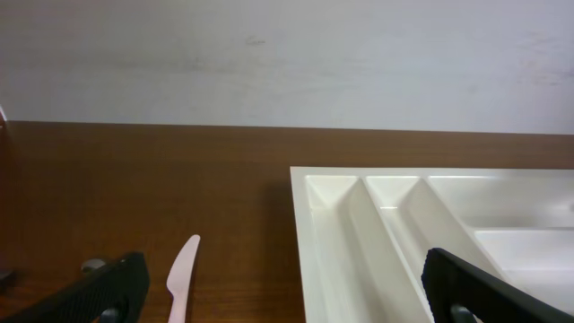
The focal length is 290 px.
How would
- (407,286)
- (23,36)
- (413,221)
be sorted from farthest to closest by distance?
(23,36) → (413,221) → (407,286)

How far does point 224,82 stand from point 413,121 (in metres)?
0.403

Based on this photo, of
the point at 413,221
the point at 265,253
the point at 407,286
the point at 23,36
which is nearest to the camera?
the point at 407,286

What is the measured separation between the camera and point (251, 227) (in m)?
0.349

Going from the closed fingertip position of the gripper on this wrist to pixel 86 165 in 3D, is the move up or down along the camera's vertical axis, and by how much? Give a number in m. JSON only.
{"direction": "up", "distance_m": 0.029}

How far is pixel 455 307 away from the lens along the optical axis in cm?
8.2

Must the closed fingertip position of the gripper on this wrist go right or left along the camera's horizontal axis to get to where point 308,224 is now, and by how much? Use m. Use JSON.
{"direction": "right", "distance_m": 0.022}

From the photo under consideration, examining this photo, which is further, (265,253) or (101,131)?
(101,131)

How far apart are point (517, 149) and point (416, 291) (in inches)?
19.88

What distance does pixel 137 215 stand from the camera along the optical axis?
357mm

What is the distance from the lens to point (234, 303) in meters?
0.263

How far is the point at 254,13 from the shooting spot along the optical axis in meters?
0.517

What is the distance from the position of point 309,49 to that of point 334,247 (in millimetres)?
378

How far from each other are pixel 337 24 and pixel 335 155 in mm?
241

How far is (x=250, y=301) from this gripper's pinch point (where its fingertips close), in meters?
0.197

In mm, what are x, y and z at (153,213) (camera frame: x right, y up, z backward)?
(-168, -63, -362)

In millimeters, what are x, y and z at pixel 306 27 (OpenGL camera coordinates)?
(33, 247, -531)

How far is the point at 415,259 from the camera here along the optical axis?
1.051 ft

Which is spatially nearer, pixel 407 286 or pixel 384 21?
pixel 407 286

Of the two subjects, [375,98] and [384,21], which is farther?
[375,98]

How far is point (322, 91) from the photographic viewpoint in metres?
0.587

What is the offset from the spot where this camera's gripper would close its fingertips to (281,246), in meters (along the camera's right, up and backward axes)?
(-0.007, -0.060, -0.231)

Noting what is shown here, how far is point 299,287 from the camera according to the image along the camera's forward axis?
0.281 meters

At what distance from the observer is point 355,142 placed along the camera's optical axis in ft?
1.862

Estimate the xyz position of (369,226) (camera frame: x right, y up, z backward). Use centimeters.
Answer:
(9.2, -7.3, -32.9)

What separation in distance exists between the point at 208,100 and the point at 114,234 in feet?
1.088

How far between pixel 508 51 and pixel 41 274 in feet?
2.628
